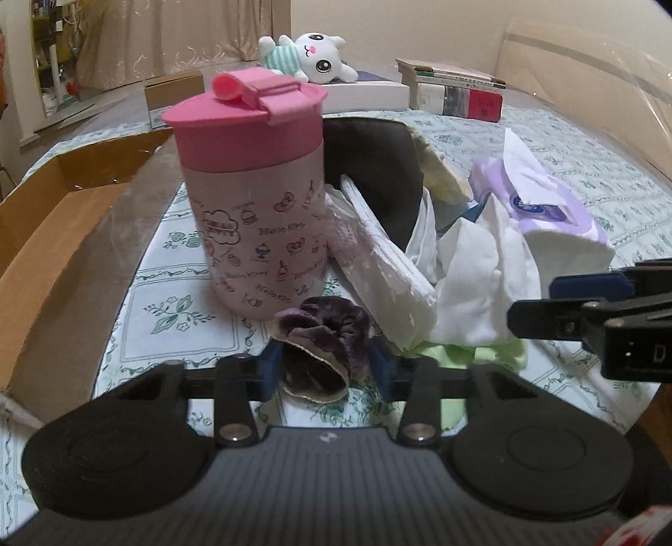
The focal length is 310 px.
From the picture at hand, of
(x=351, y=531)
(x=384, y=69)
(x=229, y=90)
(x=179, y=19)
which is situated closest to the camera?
(x=351, y=531)

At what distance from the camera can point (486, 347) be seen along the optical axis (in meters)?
0.153

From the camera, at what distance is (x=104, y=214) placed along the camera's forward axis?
0.580ft

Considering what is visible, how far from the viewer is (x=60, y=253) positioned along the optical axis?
0.239 m

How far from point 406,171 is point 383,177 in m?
0.016

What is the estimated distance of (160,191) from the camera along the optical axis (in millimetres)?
275

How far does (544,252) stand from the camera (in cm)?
17.7

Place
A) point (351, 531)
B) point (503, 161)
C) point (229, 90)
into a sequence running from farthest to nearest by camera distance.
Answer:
point (503, 161), point (229, 90), point (351, 531)

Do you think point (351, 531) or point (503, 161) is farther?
point (503, 161)

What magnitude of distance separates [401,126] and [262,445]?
179 millimetres

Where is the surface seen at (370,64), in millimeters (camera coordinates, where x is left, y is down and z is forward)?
(-207, -981, 1288)

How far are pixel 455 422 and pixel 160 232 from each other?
0.284m

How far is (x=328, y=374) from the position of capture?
0.153 meters

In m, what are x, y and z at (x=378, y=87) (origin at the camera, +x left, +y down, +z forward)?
(-0.100, -0.354, 0.547)

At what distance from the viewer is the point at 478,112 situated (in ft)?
1.994

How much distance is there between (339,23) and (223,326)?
1.489m

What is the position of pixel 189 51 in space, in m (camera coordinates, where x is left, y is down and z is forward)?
(0.906, -1.399, 1.549)

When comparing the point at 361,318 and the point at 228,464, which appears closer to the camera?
the point at 228,464

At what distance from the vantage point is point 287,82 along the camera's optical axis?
12.0 cm

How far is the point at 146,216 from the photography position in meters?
0.246

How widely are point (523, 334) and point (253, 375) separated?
121mm

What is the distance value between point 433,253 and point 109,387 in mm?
227
